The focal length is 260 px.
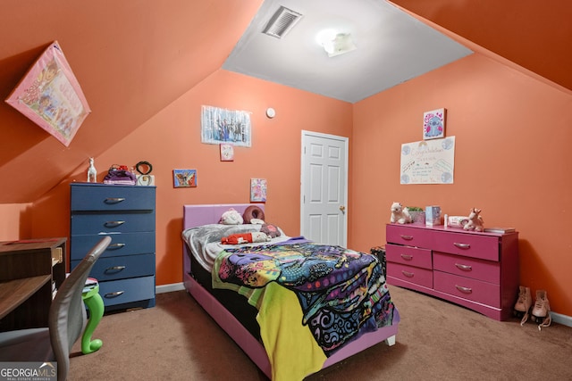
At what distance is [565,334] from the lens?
87.2 inches

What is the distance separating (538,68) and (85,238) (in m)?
3.71

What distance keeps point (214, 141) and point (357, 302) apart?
8.37 feet

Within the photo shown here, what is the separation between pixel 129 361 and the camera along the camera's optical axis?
1780 mm

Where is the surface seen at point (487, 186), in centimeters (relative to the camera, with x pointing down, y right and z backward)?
(-5, 222, -292)

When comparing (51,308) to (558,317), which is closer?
(51,308)

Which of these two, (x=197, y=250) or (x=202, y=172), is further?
(x=202, y=172)

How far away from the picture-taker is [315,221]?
167 inches

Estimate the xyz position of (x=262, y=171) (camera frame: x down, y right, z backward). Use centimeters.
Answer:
(-27, -34, -377)

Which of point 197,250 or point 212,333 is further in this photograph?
point 197,250

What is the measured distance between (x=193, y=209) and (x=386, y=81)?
3156 millimetres

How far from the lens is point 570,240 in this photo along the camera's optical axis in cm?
240

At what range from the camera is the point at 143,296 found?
8.44 feet

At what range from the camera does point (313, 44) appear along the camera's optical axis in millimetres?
2842

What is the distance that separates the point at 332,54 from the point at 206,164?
6.40 feet

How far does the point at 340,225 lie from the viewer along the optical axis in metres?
4.47

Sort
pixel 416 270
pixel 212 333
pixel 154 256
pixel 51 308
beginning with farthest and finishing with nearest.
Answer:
pixel 416 270 → pixel 154 256 → pixel 212 333 → pixel 51 308

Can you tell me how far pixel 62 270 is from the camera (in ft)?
5.92

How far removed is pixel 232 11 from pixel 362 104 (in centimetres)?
296

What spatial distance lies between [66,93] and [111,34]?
1.06 ft

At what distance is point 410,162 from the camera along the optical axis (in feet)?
12.0

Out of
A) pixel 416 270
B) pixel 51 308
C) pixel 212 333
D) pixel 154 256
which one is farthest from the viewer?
pixel 416 270

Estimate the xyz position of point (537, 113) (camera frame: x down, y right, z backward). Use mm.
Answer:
(-750, 2454, -2584)
